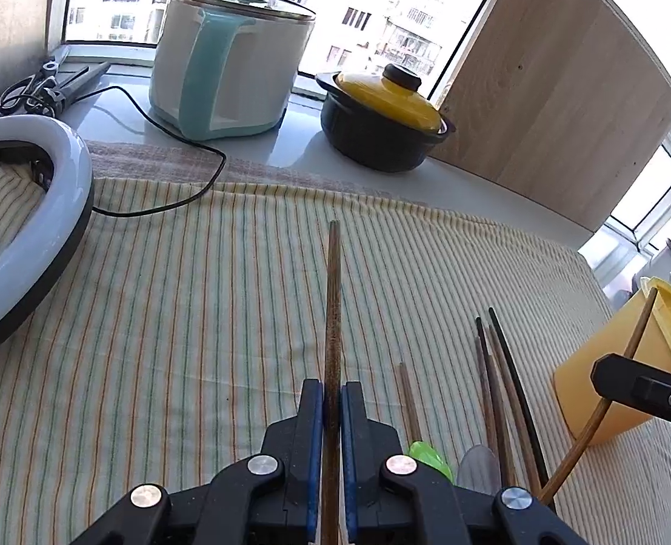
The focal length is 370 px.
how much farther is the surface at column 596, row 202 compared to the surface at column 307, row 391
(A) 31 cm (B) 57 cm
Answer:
(B) 57 cm
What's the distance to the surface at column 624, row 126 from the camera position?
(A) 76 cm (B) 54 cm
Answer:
(B) 54 cm
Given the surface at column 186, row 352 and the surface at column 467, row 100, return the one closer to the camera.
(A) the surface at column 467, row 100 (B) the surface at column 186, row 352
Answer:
(B) the surface at column 186, row 352
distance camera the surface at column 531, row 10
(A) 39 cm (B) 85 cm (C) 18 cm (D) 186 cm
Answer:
(A) 39 cm
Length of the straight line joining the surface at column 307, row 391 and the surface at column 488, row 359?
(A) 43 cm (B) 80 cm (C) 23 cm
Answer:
(C) 23 cm
